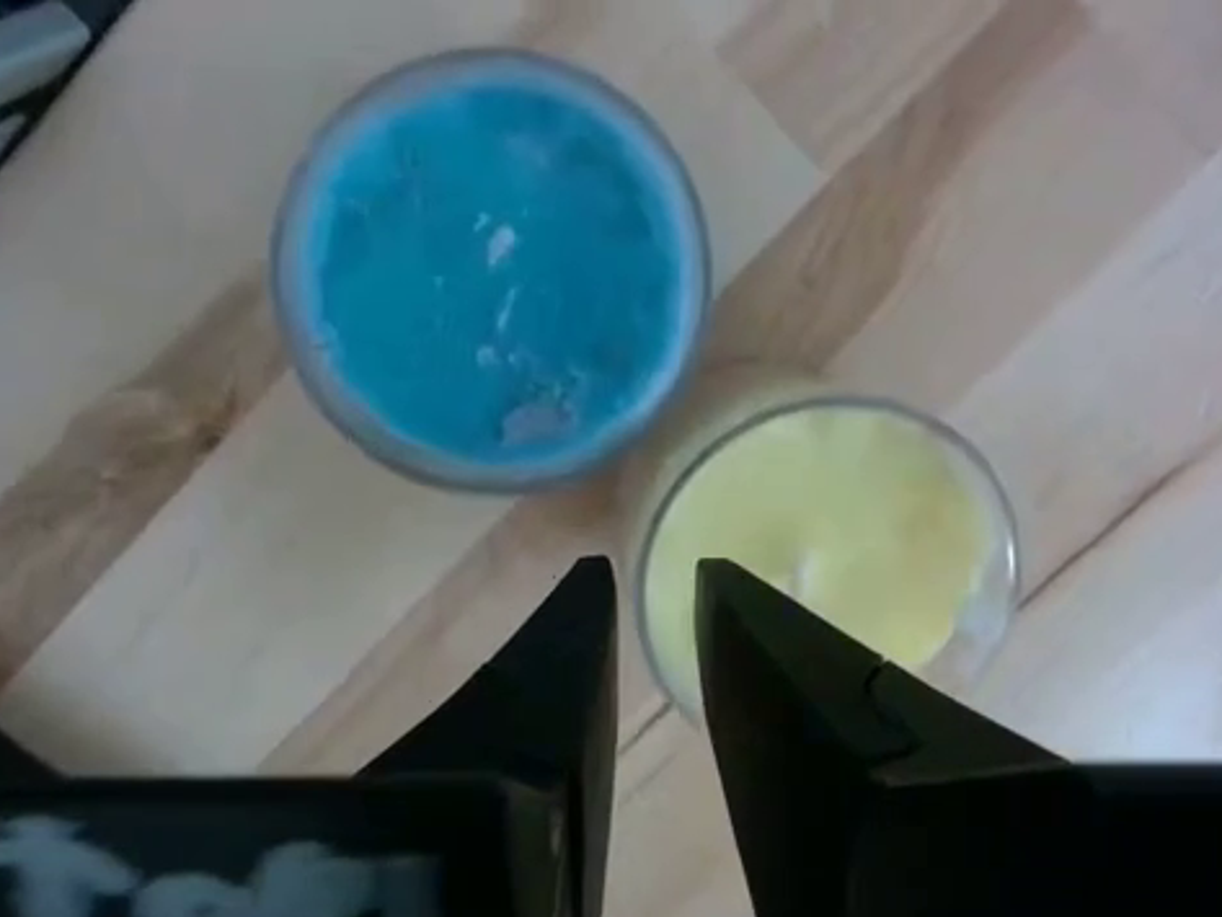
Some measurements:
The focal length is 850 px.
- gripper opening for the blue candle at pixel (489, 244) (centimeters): 5
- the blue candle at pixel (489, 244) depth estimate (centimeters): 11
